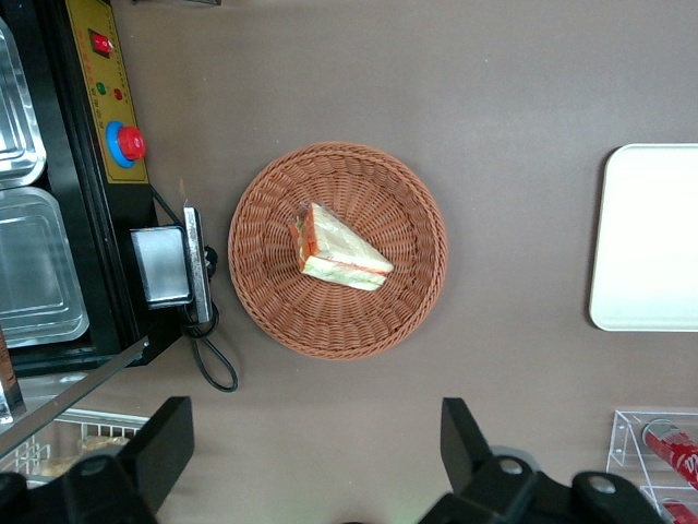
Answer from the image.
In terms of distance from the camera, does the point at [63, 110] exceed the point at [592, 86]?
no
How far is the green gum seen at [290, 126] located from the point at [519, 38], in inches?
No green gum in view, so I can't say.
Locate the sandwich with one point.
[337, 250]
